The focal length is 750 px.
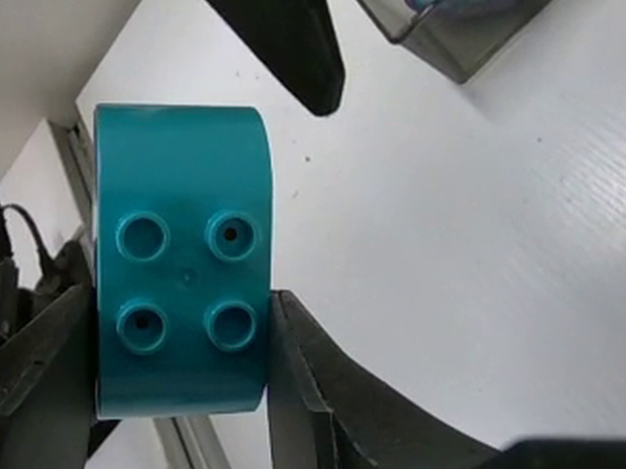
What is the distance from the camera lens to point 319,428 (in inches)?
3.22

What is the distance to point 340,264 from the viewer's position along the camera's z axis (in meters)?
0.46

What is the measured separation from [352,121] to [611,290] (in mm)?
199

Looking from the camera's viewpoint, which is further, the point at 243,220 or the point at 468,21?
the point at 468,21

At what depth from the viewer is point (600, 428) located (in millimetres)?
336

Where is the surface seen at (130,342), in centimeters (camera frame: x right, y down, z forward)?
(-3.2, 1.9, 12.9)

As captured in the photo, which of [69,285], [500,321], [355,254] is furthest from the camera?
[69,285]

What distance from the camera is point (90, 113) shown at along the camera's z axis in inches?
29.23

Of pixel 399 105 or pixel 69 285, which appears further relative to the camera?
pixel 69 285

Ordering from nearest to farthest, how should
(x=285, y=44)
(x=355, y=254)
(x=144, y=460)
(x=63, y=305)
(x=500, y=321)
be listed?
1. (x=63, y=305)
2. (x=285, y=44)
3. (x=500, y=321)
4. (x=355, y=254)
5. (x=144, y=460)

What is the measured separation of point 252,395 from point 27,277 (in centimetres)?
63.7

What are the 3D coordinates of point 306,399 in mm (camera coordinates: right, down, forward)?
(-1, 20, 91)

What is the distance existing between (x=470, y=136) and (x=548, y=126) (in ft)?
0.14

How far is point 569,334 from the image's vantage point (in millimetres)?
356

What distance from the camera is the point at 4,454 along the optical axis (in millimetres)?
77

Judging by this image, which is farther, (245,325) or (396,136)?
(396,136)

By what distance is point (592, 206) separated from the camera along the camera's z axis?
36.5 centimetres

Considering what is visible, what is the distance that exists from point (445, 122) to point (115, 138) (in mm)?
327

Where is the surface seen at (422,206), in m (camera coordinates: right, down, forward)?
(0.060, -0.016, 0.430)

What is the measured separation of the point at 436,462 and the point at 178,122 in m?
0.11

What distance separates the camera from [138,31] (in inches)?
28.49

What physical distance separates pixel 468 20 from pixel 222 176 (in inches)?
11.78

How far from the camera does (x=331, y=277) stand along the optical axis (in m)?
0.46
